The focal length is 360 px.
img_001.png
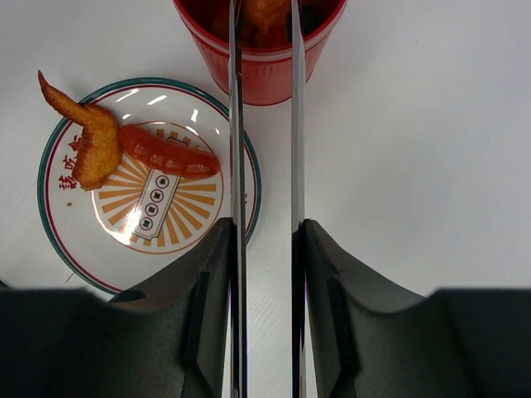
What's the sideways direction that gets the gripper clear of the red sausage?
right

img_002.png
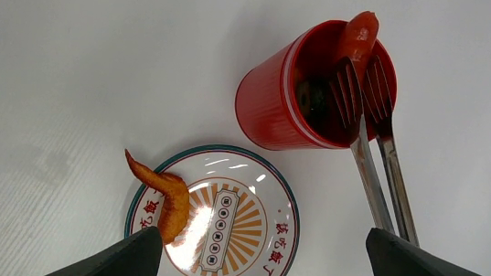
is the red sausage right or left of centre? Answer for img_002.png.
right

